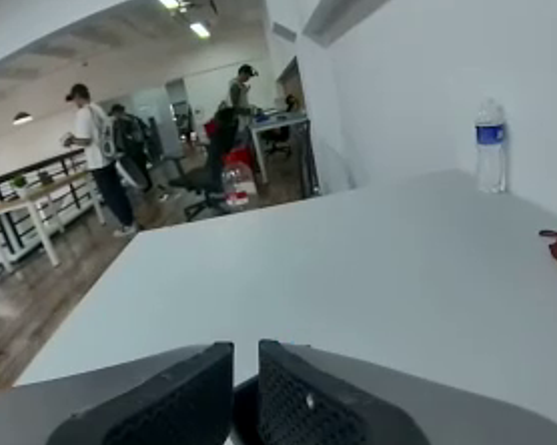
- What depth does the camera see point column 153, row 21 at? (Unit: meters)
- 3.541 m
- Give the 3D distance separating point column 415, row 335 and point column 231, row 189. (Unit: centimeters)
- 188.0 cm
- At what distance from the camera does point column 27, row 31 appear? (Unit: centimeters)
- 163.9 cm
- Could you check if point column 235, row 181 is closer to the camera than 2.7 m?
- yes
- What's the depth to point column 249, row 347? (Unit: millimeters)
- 385 mm
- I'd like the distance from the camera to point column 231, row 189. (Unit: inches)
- 83.6 in
